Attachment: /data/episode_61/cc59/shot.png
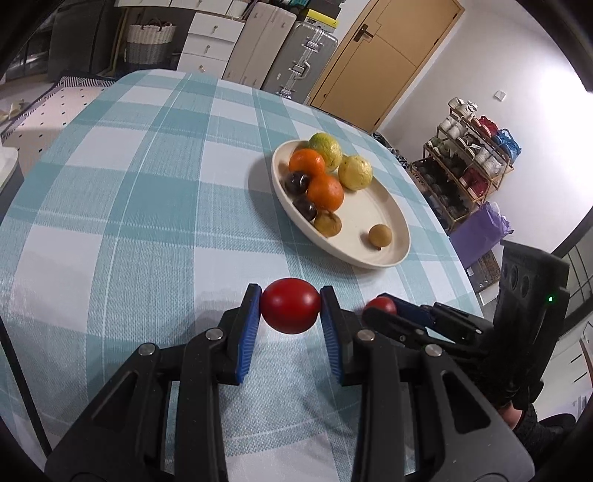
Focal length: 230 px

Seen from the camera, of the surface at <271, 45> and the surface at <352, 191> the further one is the surface at <271, 45>.
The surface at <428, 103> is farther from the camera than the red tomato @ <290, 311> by 6.4 feet.
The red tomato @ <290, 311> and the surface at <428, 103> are 9.9 feet apart.
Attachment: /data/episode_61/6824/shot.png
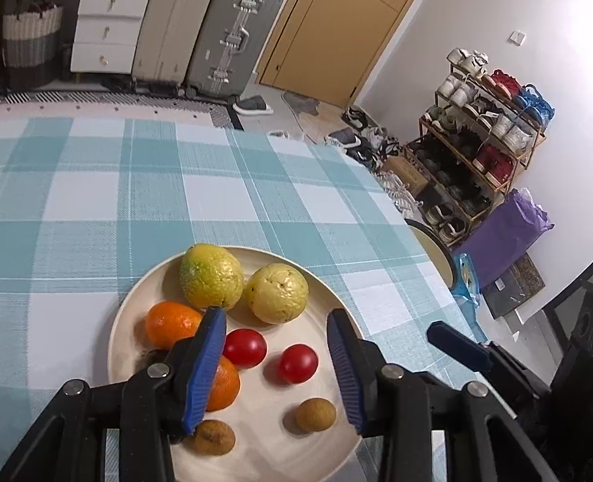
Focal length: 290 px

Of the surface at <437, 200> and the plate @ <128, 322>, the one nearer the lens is the plate @ <128, 322>.
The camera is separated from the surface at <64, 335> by 0.6 feet.
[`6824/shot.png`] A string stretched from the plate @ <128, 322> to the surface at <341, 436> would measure 0.6 feet.
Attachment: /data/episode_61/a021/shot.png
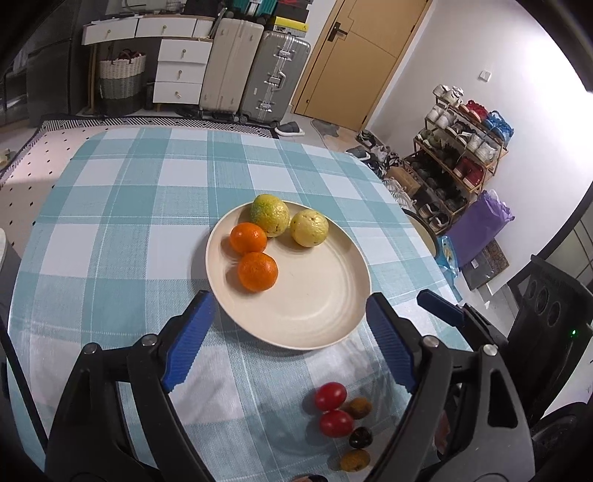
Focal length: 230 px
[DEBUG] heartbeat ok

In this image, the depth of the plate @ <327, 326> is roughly 0.9 feet.
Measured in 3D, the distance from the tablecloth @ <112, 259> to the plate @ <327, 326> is 0.9 feet.
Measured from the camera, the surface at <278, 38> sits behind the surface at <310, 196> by 2.4 feet.
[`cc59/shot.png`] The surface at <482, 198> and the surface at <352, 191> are 5.7 feet apart.
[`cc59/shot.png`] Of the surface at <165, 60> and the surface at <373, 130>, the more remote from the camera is the surface at <373, 130>.
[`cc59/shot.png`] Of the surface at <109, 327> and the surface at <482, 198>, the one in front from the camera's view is the surface at <109, 327>.
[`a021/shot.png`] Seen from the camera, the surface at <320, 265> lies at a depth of 1.1 feet.
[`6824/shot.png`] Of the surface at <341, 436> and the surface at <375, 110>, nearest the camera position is the surface at <341, 436>.
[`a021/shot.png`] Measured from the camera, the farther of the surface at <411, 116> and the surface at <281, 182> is the surface at <411, 116>.
